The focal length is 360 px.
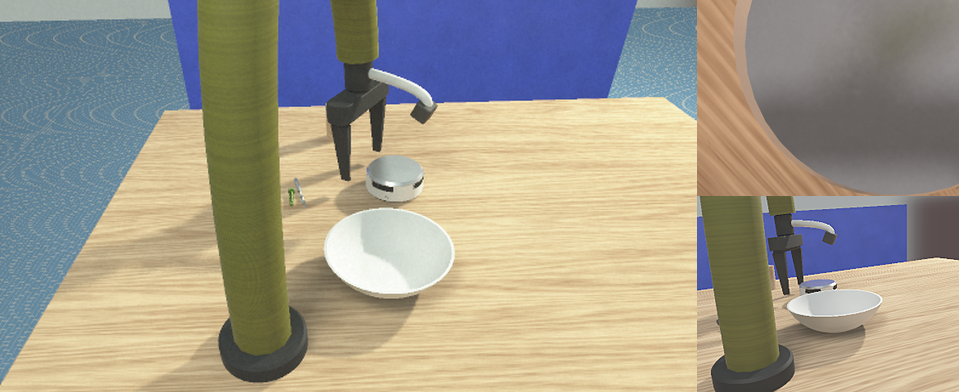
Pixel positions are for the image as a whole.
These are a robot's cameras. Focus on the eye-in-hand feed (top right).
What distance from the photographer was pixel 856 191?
10.3cm

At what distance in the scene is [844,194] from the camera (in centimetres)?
14.5

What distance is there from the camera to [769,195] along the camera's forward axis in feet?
0.484

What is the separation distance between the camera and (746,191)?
0.148 meters

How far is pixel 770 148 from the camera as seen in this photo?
0.139 meters

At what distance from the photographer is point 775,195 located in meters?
0.147
